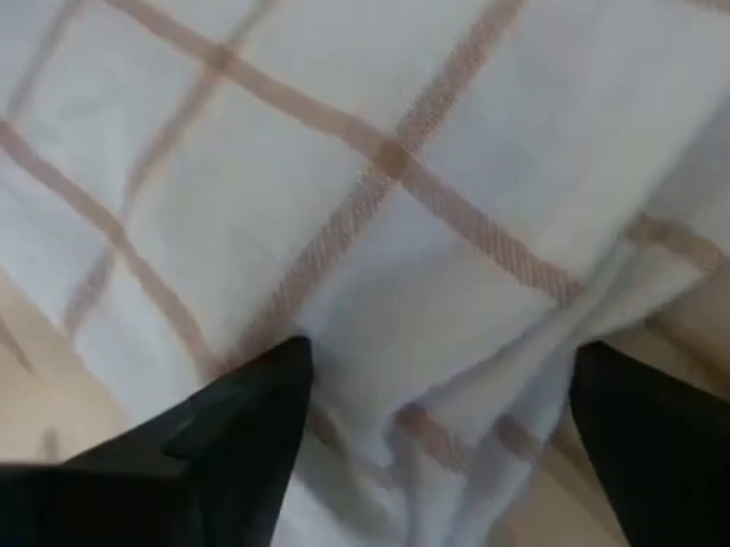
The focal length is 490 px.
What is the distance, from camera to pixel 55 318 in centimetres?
15.2

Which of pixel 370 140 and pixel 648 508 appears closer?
pixel 648 508

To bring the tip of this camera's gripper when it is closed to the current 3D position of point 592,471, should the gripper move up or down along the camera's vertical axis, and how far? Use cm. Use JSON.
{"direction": "down", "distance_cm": 2.3}

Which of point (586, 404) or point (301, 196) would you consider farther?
point (301, 196)

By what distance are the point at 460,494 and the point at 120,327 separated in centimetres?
10.1

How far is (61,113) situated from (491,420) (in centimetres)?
16.3

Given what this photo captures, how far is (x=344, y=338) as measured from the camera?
118 millimetres

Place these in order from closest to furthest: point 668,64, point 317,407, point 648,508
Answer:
point 648,508
point 668,64
point 317,407

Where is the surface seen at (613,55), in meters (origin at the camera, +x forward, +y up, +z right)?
(0.099, 0.045, 0.052)

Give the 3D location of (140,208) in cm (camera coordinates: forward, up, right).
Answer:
(14.2, 1.8, -6.2)

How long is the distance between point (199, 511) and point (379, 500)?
0.067 metres

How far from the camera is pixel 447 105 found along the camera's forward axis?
0.110 m

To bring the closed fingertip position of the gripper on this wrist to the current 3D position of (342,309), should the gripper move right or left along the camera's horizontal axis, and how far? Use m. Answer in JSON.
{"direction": "left", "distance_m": 0.024}

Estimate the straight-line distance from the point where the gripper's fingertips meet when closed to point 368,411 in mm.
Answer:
22

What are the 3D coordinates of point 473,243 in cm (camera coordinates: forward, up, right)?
(10.6, 0.6, 2.4)

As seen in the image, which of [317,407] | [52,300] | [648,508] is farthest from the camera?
[52,300]

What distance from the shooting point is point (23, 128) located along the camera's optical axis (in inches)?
6.85

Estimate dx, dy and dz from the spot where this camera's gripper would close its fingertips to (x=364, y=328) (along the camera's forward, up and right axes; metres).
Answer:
(0.008, 0.006, -0.019)

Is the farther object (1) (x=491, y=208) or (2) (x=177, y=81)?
(2) (x=177, y=81)

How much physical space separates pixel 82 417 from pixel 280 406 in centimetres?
10.9

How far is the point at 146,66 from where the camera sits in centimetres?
14.9

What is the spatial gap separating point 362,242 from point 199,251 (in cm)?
4.6

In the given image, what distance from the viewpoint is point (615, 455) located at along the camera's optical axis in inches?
3.26

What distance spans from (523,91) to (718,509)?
8.4cm

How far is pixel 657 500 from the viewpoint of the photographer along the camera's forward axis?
7.1cm

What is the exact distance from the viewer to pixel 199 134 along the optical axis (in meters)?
0.138

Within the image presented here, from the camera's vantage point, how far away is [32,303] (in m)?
0.166
